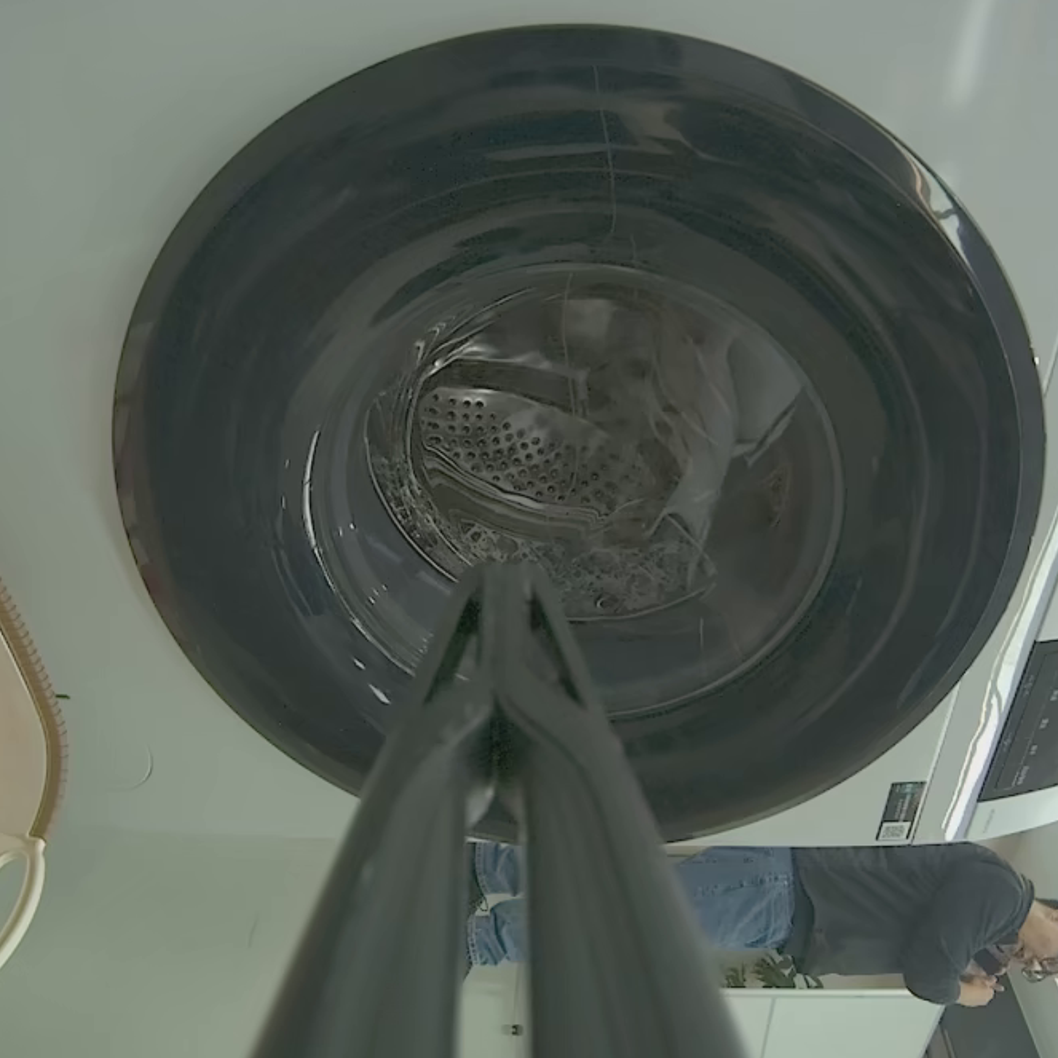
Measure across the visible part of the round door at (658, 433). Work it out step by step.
Real span ≈ 44.5 cm
Opposite edges: (122, 359), (1040, 487)
Span in the image = √((1040 − 122)² + (487 − 359)²) = 927 px
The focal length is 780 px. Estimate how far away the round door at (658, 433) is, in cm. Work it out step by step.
Distance from the camera = focal length × real span / span in the image = 780 × 44.5 / 927 = 37.4 cm
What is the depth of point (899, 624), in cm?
42.2
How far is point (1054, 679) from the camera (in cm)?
51.2
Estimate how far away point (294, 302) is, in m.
0.375
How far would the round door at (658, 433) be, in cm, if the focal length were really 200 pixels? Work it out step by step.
Distance from the camera = focal length × real span / span in the image = 200 × 44.5 / 927 = 9.6 cm
